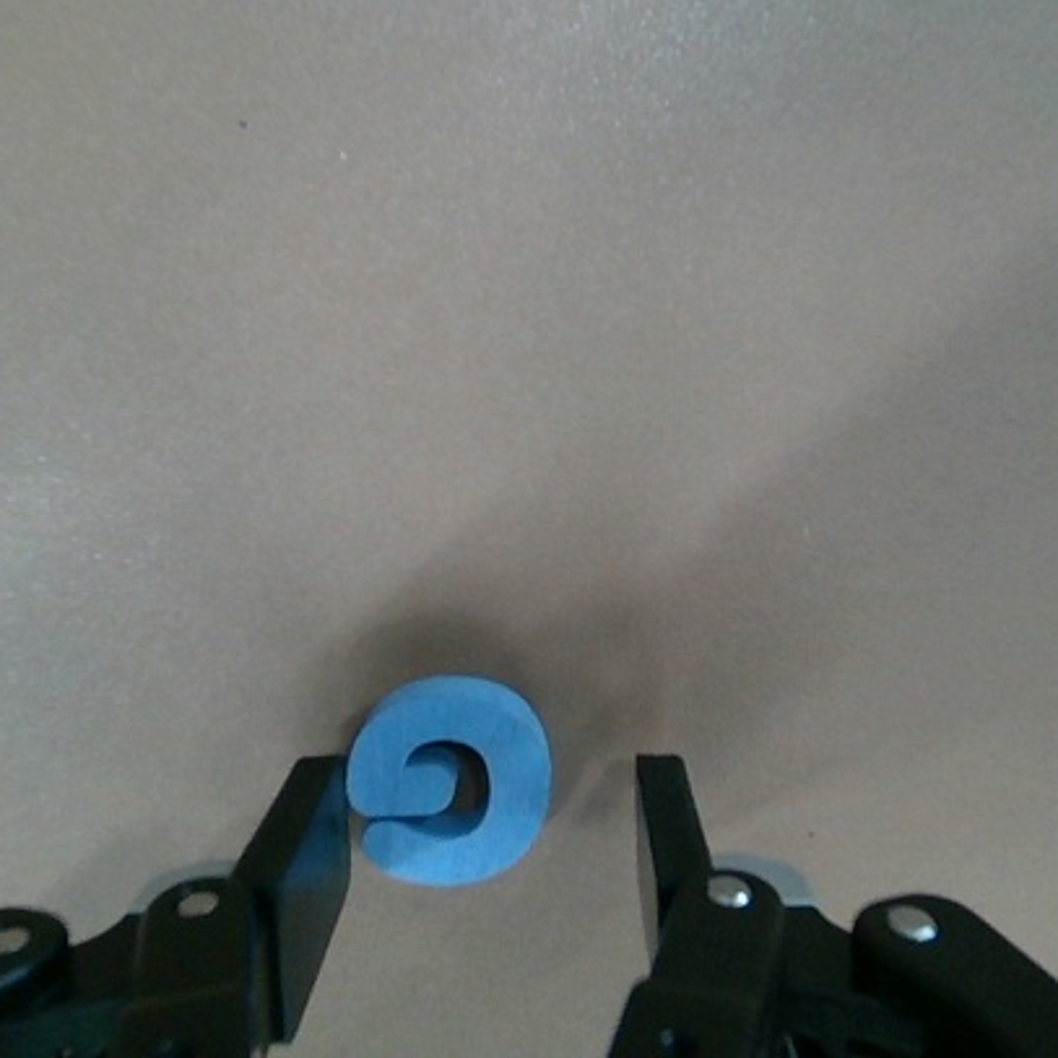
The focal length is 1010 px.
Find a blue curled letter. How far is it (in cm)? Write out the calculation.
Position in the image: (401, 770)
Edge pixels: (448, 677), (448, 885)
Size in the image = 885 - 677 = 208 px
Real size ≈ 3.3 cm
Distance from the camera = focal length × real size / size in the image = 1010 × 3.3 / 208 = 16.0 cm
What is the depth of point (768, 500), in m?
0.160
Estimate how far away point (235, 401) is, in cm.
15.7
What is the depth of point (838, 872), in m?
0.169
